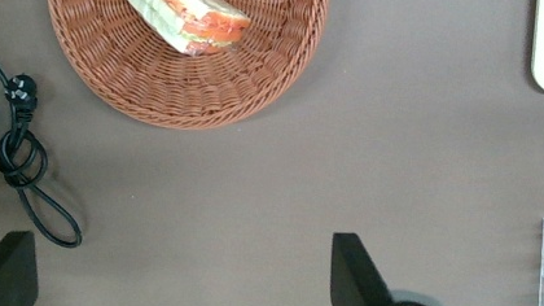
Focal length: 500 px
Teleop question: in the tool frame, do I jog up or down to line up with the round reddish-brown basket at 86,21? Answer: up
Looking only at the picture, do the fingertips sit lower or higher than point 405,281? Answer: higher
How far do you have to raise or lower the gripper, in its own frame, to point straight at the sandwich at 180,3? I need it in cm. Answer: up: 7.1 cm
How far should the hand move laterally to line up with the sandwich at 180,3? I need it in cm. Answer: left: 2.7 cm
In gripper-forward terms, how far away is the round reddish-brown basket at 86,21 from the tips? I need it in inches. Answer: 16.1 in
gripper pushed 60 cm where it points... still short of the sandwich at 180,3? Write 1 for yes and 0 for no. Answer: 0
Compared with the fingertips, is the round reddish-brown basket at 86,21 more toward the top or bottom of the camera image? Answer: top
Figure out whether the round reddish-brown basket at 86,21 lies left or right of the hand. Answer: left
